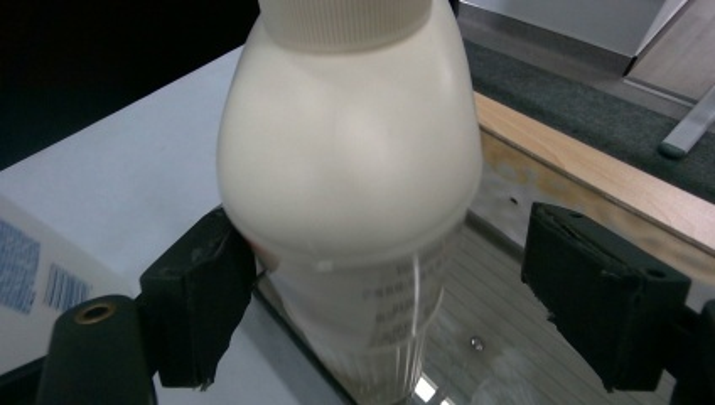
(1) how far away is point (469,39) from the camera in this shot
Answer in mm. Just the number.
Solution: 1555
(2) how far away is point (592,73) from the camera in this shot
Answer in mm. Just the number.
Solution: 1364
(3) how far away is point (570,130) from the camera in this shot
Answer in mm. Just the number.
Solution: 1206
(4) how far away is point (37,289) from the camera in this shot
Answer in mm. Just the number.
Solution: 163
(5) how far away is point (555,340) from the camera in this shot
Answer in mm. Just the number.
Solution: 208
(6) how far away is point (552,385) from the camera in this shot
Answer in mm. Just the number.
Solution: 194
(7) Checking: how far is point (159,113) from my camera right now? Answer in mm. Just the number.
Solution: 365
(8) If I drew a straight line from point (469,39) to point (552,385), how long would it be? Answer in mm. Just the number.
Solution: 1621
